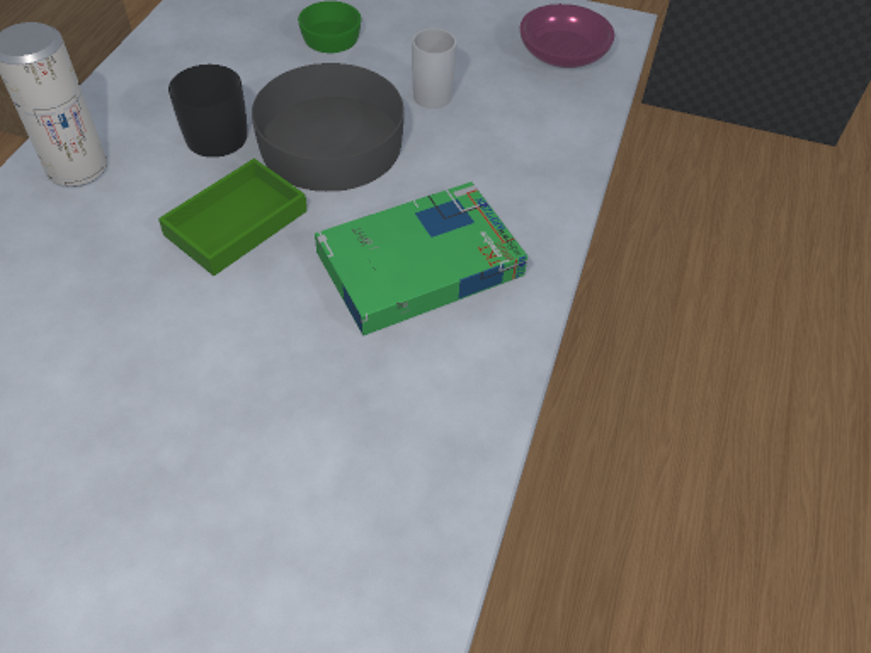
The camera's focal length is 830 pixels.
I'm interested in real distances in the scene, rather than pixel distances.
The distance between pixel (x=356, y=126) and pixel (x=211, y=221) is 17.5cm.
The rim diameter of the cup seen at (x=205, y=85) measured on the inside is 6.0cm.
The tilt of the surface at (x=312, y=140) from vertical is 90°.
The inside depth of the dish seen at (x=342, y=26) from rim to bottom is 2.0cm.
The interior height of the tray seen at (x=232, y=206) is 1.7cm.
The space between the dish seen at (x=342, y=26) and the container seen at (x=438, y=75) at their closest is 9.2cm.
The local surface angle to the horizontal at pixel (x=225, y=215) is 0°.
